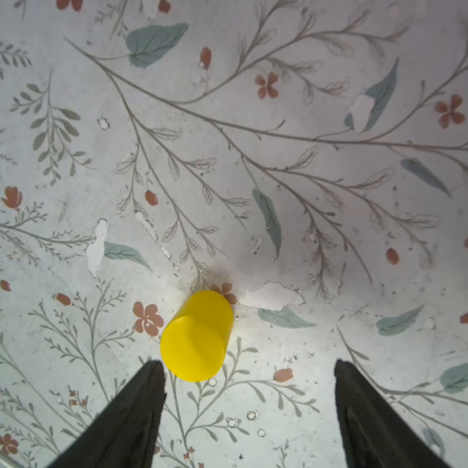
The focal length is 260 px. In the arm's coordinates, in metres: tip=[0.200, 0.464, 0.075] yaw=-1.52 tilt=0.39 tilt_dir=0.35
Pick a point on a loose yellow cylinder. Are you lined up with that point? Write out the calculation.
Loose yellow cylinder: pixel (196, 336)
Going straight down, the gripper lands at: (257, 316)
Offset right in the picture ≈ -0.024 m
Offset up in the picture ≈ 0.003 m
Picture right, in the arm's axes = (cos(yaw), sin(yaw)) = (cos(-1.52), sin(-1.52)) = (0.051, -0.999)
Picture up, in the arm's axes = (-sin(yaw), cos(yaw)) = (0.999, 0.051)
Move = offset right * picture right + offset up * picture up = -0.024 * (0.051, -0.999) + 0.003 * (0.999, 0.051) = (0.002, 0.024) m
Target = tip + move = (0.200, 0.464) + (0.002, 0.024) = (0.202, 0.488) m
Distance to move = sqrt(0.002^2 + 0.024^2) = 0.024 m
Lined up (within 0.02 m)? 0.024 >= 0.02, so no
